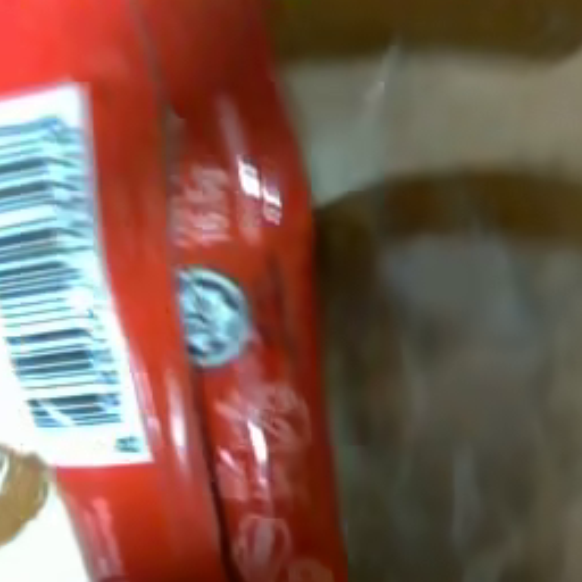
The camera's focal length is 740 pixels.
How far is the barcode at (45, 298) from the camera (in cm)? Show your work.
True span ≈ 3.3 cm
Endpoints: (4, 100), (81, 464)
Span in pixels = √((81 - 4)² + (464 - 100)²) = 372 px
Depth = focal length · true span / span in pixels = 740 · 3.3 / 372 = 6.6 cm
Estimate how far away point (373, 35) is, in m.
0.08
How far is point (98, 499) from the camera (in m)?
0.07
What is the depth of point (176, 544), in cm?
6.8
